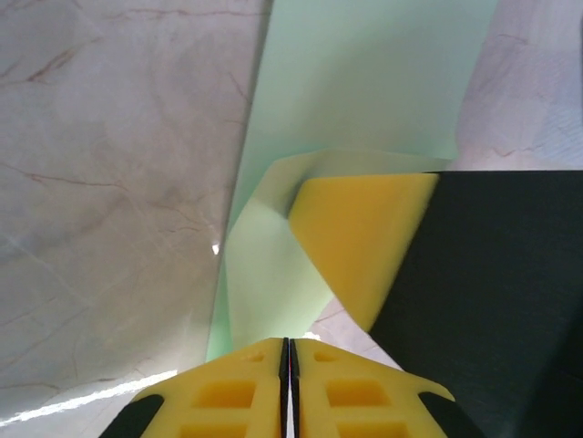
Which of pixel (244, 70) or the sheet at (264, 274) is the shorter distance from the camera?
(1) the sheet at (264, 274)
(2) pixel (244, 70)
(2) pixel (244, 70)
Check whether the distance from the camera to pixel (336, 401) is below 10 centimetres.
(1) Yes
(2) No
(1) Yes
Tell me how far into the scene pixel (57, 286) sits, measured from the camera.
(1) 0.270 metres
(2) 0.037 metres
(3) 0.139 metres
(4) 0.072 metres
(4) 0.072 metres
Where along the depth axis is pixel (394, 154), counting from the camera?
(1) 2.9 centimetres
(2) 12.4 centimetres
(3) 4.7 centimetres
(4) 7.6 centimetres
(2) 12.4 centimetres
